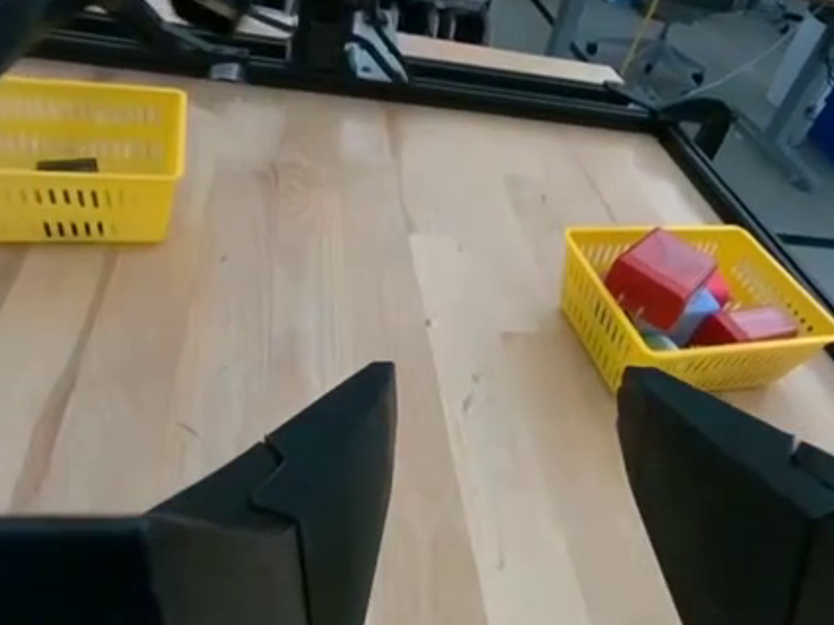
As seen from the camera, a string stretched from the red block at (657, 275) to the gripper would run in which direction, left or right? Left
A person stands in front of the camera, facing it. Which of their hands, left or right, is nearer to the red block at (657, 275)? Left
